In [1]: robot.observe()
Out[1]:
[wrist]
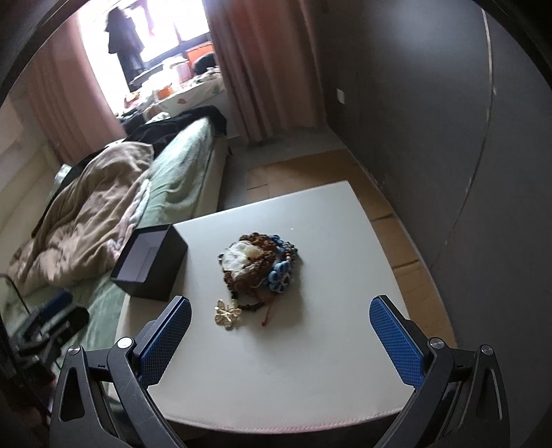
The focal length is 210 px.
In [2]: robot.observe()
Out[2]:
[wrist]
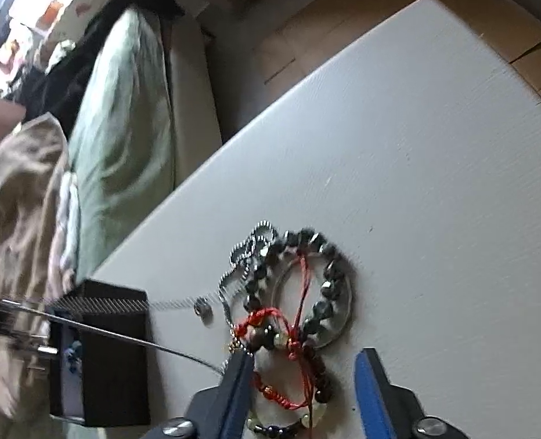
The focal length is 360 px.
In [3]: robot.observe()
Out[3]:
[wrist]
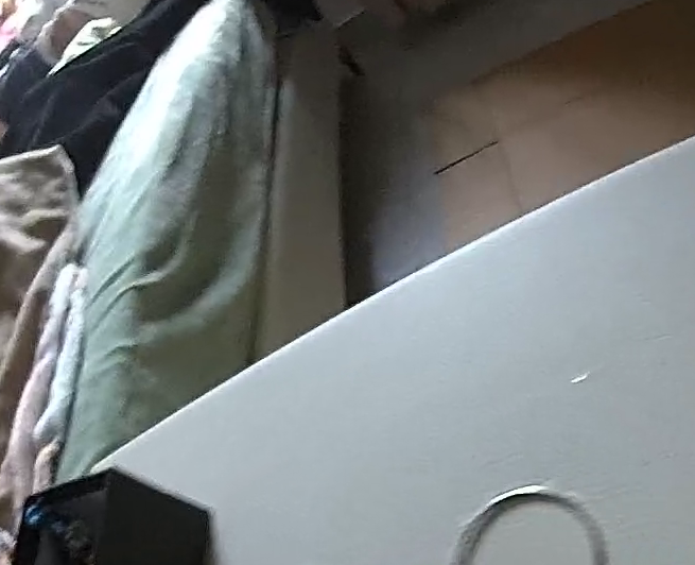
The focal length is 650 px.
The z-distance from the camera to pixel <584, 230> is 0.24 meters.
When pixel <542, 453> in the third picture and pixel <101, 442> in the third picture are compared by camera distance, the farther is pixel <101, 442> in the third picture.
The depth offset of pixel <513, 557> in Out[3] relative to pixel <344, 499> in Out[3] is -0.06 meters.
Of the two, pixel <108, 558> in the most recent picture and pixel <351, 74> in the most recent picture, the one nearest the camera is pixel <108, 558> in the most recent picture.
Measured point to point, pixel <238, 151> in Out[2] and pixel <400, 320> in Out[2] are 0.17 meters apart.
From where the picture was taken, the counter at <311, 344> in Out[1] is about 0.21 meters away.
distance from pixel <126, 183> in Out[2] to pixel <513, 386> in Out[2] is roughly 0.58 meters
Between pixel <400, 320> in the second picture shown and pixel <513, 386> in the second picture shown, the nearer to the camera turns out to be pixel <513, 386> in the second picture shown.
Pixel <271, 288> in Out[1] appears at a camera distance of 0.25 meters.
